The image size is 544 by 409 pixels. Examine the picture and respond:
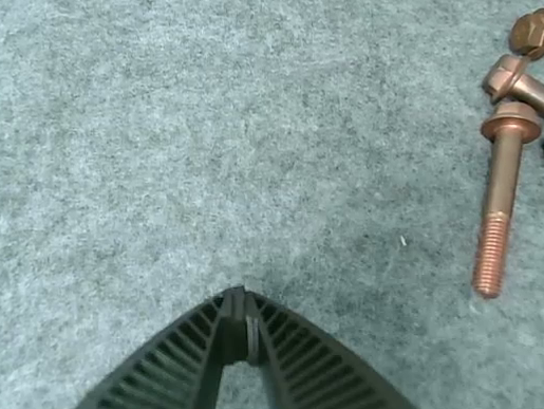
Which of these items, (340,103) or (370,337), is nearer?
(370,337)

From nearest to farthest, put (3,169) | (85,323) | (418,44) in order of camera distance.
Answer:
1. (85,323)
2. (3,169)
3. (418,44)

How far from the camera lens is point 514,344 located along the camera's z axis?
0.163m

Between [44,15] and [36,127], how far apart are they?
5.8 cm

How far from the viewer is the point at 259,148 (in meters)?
0.191

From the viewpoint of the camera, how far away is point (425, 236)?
0.178 m

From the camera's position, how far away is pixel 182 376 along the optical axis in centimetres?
9.5

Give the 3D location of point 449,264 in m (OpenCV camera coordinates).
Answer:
(0.065, 0.022, 0.173)

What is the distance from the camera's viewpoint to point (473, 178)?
7.40 inches

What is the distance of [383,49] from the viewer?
212 millimetres

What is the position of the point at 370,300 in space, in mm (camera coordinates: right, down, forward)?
(35, 34, 168)

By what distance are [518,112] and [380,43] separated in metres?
0.066

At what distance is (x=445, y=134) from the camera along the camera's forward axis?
0.195m

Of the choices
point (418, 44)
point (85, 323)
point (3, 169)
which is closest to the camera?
point (85, 323)

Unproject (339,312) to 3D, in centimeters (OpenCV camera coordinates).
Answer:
(2.4, 3.8, 16.6)

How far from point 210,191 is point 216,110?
3.7cm

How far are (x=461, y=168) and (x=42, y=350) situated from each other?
0.167m

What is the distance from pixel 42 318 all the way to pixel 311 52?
15.0 cm

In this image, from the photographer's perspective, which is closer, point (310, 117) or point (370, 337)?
point (370, 337)

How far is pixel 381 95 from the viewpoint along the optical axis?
202mm

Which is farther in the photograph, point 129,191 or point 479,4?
point 479,4

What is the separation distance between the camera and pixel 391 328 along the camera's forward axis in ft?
0.538

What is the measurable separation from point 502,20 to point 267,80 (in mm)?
113
